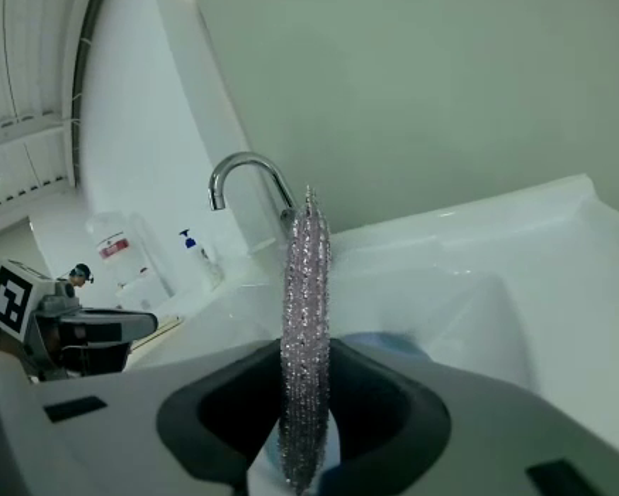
Tell me: the surface at (374, 131) or the surface at (350, 167), which is nearer the camera?
The surface at (374, 131)
How far away from the viewer does the surface at (333, 316) sit?
387 mm
I'm trying to tell which is farther from the camera, the surface at (368, 313) or the surface at (145, 330).
The surface at (368, 313)
Of the surface at (483, 111) and the surface at (356, 57), which has the smaller depth?
The surface at (483, 111)
In the actual world, the surface at (350, 167) is how far from the surface at (368, 313)?
353 mm
